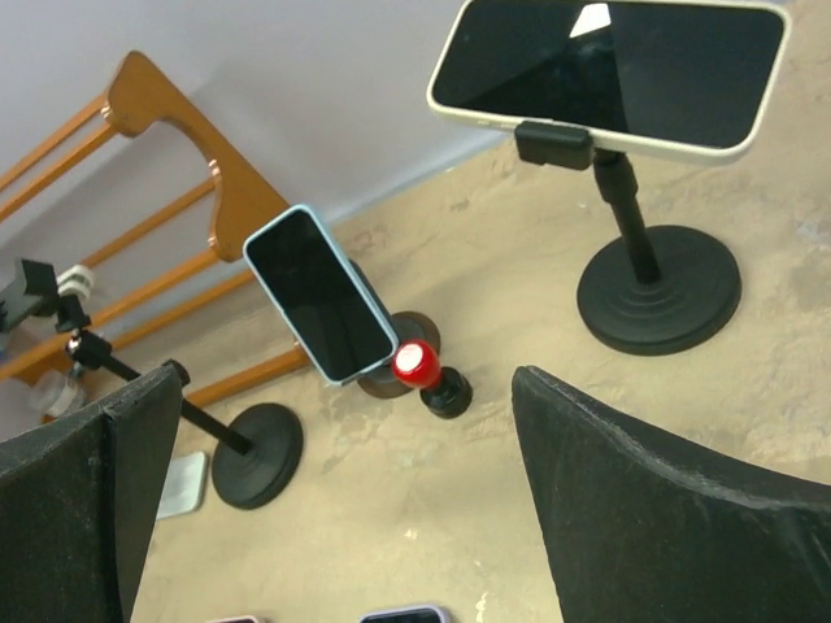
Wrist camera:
Operator: Is the part of the black clamp stand at x=660, y=284 lost if only the right half of the frame is kept?
Robot: no
Operator: Is a small leftward camera yaw a good way to centre the phone at x=649, y=72?
Robot: no
